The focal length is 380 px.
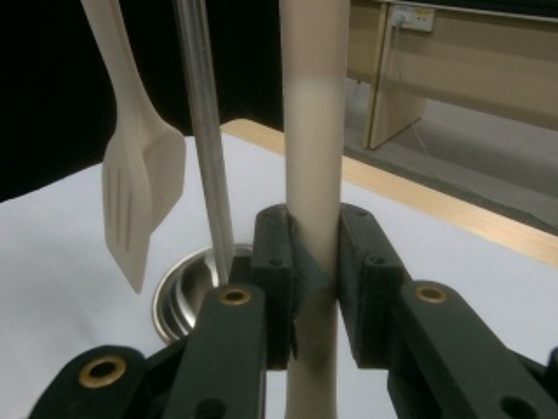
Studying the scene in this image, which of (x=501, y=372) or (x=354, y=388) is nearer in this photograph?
(x=501, y=372)

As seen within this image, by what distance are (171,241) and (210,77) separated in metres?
0.237

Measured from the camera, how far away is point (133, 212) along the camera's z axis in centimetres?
22.3

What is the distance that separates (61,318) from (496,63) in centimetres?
140.4

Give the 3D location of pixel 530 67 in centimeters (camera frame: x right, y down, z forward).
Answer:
(78.6, -44.3, 117.6)

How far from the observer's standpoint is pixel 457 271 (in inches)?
14.79

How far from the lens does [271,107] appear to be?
1.267 m

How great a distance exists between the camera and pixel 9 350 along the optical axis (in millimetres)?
314

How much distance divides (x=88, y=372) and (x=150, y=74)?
109.4 centimetres

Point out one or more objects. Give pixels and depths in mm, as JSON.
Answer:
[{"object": "handle", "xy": [313, 157], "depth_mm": 88}]

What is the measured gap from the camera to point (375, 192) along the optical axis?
0.500m

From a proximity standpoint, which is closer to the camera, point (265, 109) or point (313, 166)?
point (313, 166)

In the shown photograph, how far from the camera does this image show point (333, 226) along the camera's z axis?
9.5 cm

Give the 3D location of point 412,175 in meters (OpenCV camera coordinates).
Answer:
(0.543, -0.138, 1.543)

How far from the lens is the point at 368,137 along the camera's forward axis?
168.6cm

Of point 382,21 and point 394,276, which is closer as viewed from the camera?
point 394,276

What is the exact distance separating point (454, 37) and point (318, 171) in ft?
4.815

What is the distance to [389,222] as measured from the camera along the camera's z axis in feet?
1.429
